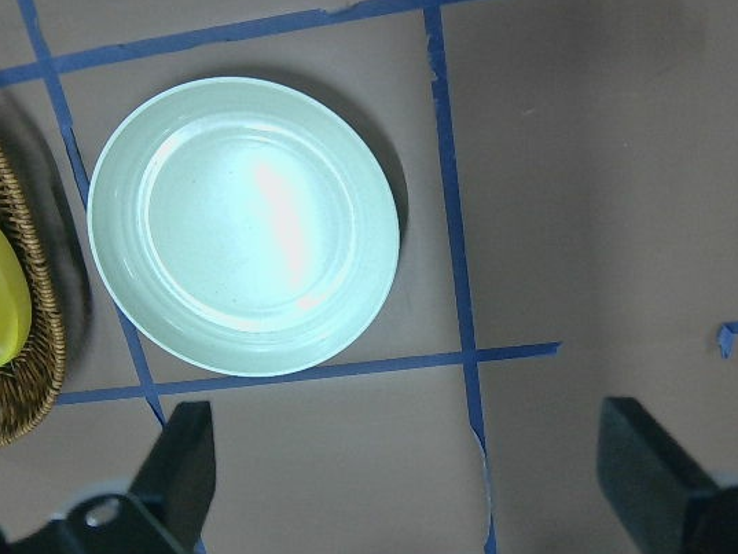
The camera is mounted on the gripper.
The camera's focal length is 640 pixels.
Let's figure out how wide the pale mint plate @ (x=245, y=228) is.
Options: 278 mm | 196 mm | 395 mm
196 mm

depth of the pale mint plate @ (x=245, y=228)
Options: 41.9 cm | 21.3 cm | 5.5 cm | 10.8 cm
41.9 cm

